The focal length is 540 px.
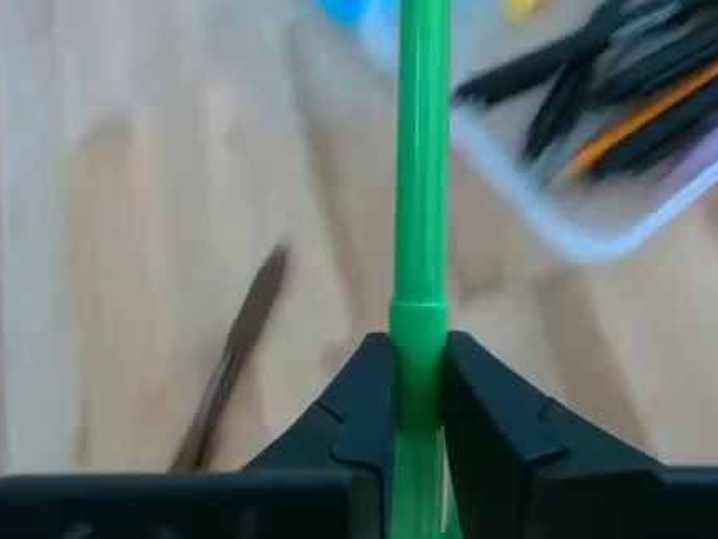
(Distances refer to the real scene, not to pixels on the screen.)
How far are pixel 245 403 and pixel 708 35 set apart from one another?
0.701ft

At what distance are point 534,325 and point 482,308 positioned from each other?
0.019m

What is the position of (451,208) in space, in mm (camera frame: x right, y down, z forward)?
(36, -24, 210)

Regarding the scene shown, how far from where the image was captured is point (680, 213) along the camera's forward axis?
182mm

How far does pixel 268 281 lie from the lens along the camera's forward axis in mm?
229

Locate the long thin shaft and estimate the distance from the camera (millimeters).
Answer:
(426, 123), 99 millimeters

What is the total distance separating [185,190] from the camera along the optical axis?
256mm

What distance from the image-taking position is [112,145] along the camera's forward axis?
27.9 centimetres

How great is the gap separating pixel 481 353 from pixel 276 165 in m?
0.171

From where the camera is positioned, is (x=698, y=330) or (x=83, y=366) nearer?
(x=698, y=330)

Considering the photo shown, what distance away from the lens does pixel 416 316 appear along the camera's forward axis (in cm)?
9.6

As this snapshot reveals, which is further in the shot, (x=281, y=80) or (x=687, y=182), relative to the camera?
(x=281, y=80)

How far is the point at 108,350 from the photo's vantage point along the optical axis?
0.817 ft

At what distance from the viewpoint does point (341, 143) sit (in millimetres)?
234

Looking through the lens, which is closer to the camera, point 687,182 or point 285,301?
point 687,182

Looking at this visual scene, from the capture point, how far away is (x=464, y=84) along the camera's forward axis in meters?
0.196

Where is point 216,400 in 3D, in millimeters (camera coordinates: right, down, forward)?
(-58, 53, 222)

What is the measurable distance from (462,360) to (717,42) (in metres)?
0.159
